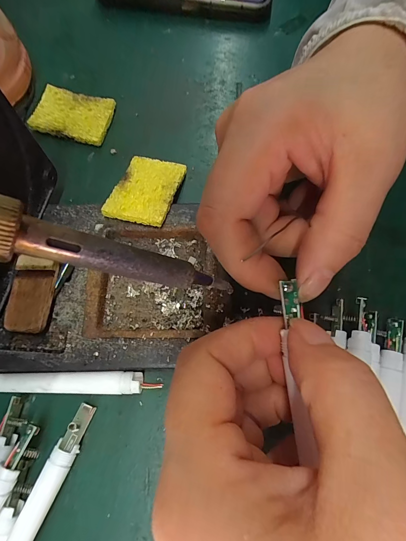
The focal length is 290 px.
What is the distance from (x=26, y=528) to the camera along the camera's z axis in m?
0.14

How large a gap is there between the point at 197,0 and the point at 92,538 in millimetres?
378

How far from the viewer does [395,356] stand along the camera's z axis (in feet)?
0.52

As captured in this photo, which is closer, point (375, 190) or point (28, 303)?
point (375, 190)

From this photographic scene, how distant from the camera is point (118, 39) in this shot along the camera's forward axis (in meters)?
0.25

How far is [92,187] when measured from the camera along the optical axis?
20.7 cm

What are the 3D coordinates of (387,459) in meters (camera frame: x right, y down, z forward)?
(0.041, 0.042, 0.065)

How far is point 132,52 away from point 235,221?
0.23 metres

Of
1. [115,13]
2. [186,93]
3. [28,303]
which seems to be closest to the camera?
[28,303]

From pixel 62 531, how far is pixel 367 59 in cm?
26.1

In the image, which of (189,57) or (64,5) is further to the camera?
(64,5)

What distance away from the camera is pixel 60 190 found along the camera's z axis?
0.668 feet

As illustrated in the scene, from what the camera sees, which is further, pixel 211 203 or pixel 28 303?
pixel 28 303

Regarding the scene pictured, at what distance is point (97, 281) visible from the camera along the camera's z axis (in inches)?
6.68

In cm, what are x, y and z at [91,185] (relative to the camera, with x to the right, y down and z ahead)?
(-7.9, -6.0, 20.7)

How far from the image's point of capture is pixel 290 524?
6.4 cm

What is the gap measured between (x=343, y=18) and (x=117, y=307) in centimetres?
18.0

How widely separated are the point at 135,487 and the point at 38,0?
1.329 feet

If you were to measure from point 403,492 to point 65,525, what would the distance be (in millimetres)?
156

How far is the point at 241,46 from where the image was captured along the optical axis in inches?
9.79

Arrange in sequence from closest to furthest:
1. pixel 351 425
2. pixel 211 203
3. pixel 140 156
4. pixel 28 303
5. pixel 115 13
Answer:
pixel 351 425 < pixel 211 203 < pixel 28 303 < pixel 140 156 < pixel 115 13

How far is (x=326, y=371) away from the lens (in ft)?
0.26

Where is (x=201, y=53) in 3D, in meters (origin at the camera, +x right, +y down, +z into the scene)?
(-0.001, -0.183, 0.247)
